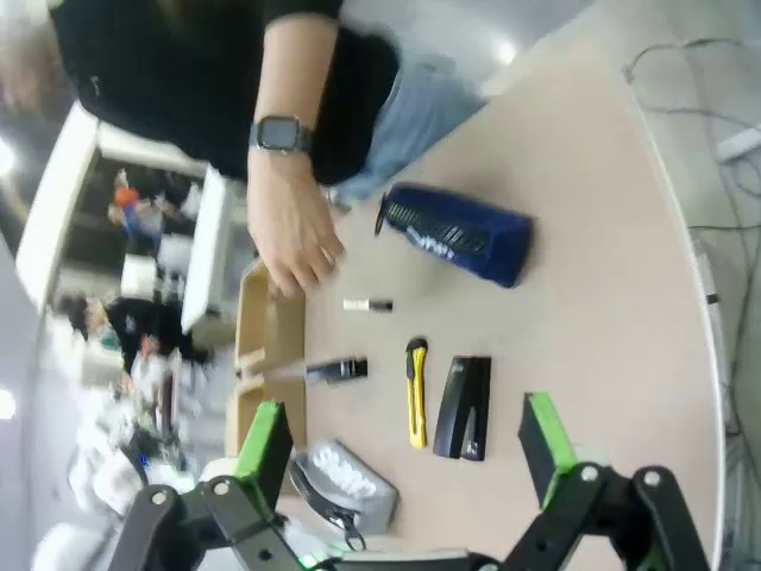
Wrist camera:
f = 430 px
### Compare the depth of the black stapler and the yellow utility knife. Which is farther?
The yellow utility knife

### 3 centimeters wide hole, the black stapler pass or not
No

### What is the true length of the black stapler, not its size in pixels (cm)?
Approx. 11.2 centimeters

